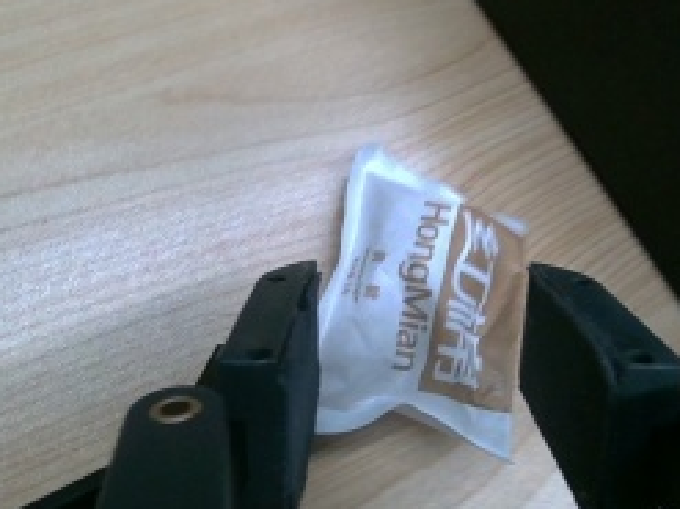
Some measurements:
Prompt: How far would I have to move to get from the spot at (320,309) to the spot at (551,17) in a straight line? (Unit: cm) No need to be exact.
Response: 9

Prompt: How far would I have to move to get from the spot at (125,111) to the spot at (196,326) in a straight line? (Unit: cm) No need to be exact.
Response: 5

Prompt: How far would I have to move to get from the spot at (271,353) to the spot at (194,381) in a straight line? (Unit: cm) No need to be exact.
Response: 5

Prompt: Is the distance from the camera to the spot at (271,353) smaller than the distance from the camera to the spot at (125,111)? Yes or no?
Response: Yes.

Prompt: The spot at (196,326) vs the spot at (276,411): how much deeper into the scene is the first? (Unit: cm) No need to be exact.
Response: 5

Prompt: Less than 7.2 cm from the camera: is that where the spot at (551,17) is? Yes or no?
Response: No.

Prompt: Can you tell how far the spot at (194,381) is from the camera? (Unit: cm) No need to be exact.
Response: 12

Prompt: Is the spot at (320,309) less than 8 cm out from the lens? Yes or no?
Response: No.

